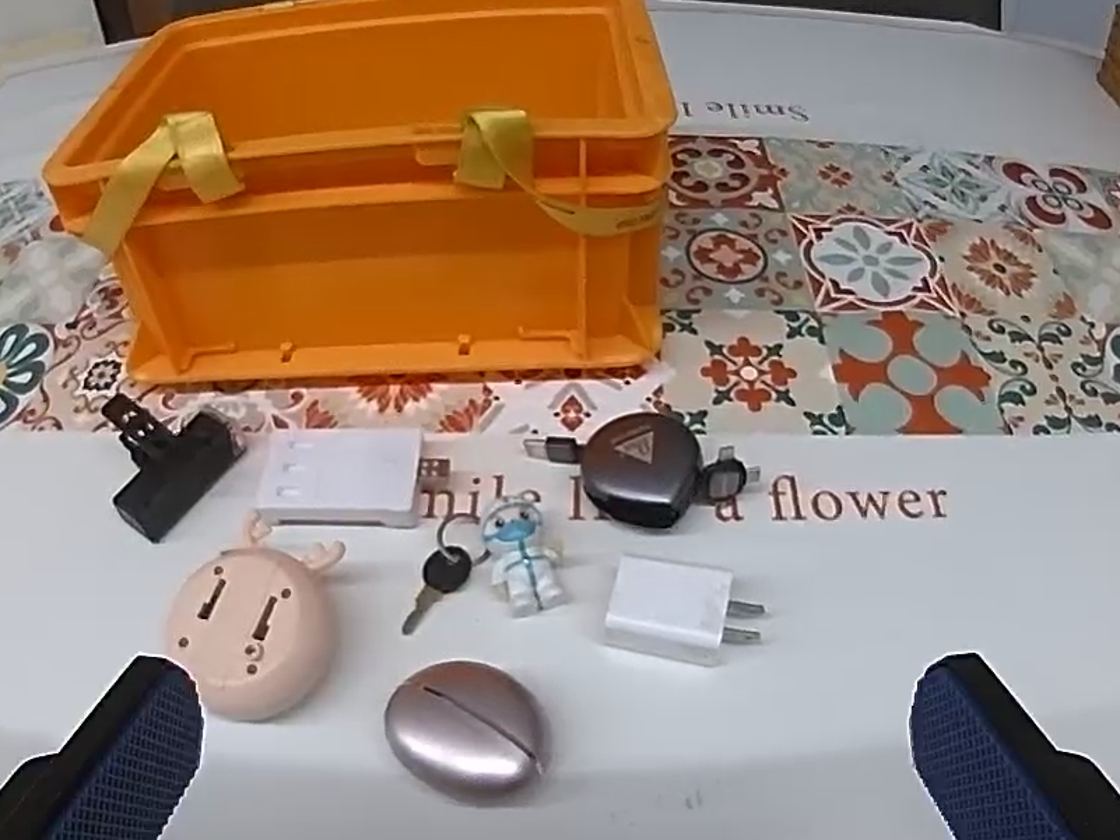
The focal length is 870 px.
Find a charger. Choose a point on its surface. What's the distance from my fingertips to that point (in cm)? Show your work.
Where the fingertips would meet: pixel (563, 655), depth ≈ 12.9 cm
Charger: pixel (677, 610), depth ≈ 32.8 cm
Forward = object depth − fingertip depth = 32.8 − 12.9 = 19.9 cm
Right of the fingertips ≈ 4.6 cm
Down from the fingertips ≈ 3.8 cm
Straight-line distance = √(forward² + right² + down²) = √(19.9² + 4.6² + 3.8²) = 20.8 cm
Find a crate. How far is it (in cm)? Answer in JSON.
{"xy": [390, 183], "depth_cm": 36.0}
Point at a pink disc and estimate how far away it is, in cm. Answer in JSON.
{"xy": [250, 624], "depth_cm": 31.2}
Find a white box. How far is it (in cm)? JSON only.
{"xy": [341, 480], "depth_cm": 38.3}
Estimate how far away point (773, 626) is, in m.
0.346
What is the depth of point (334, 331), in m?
0.432
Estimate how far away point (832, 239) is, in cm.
52.5
